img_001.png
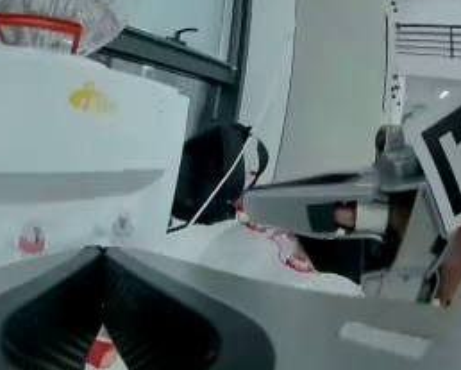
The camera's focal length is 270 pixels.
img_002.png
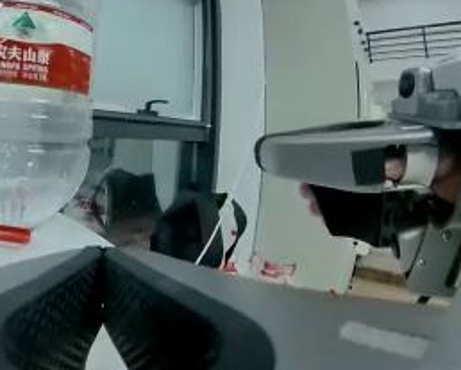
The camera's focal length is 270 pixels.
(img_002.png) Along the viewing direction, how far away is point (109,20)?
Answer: About 860 millimeters
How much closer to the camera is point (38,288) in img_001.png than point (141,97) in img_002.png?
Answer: 1018 millimeters
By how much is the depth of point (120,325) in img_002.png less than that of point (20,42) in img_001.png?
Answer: 94 millimeters
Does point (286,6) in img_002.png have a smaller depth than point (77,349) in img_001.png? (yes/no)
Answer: No
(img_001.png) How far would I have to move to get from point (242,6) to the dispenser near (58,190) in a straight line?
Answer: About 1450 millimeters
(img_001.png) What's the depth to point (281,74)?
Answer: About 1311 millimeters
